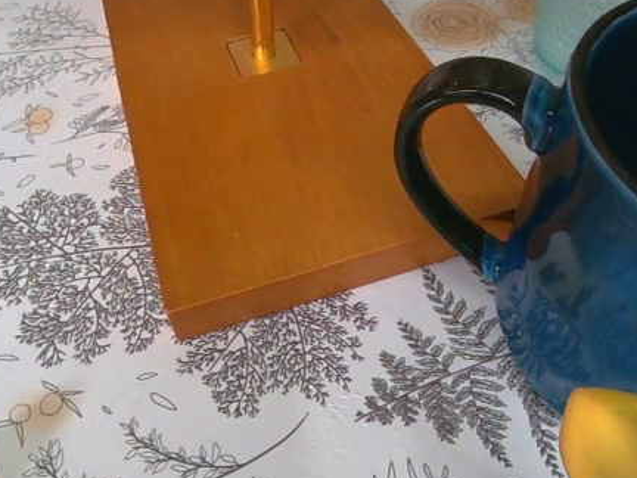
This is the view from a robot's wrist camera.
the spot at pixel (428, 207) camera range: 6.4 inches
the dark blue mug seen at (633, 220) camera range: 4.0 inches
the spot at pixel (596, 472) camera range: 3.6 inches
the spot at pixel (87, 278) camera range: 7.5 inches
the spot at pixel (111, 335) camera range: 7.0 inches
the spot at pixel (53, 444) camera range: 6.2 inches
